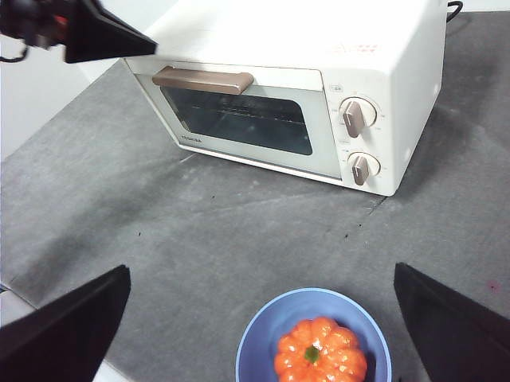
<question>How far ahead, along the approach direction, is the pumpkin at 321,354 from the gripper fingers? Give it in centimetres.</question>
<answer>About 13.6 centimetres</answer>
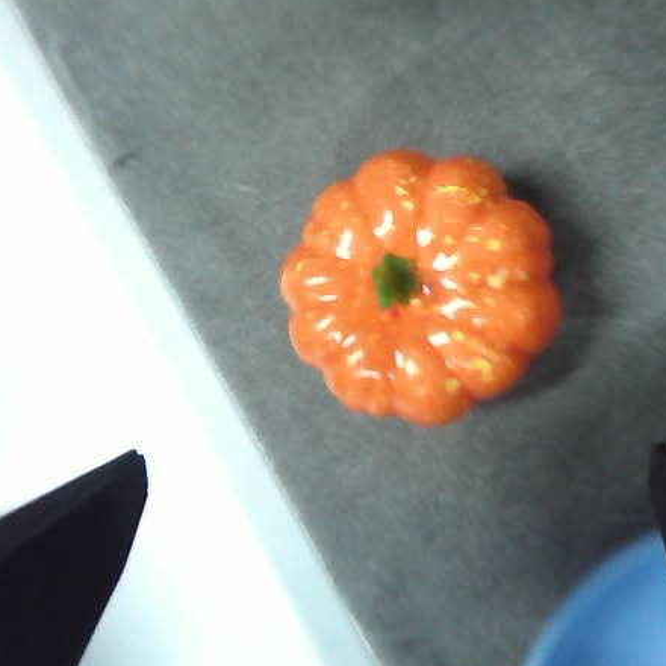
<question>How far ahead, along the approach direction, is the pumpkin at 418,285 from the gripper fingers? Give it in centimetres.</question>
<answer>About 7.4 centimetres</answer>
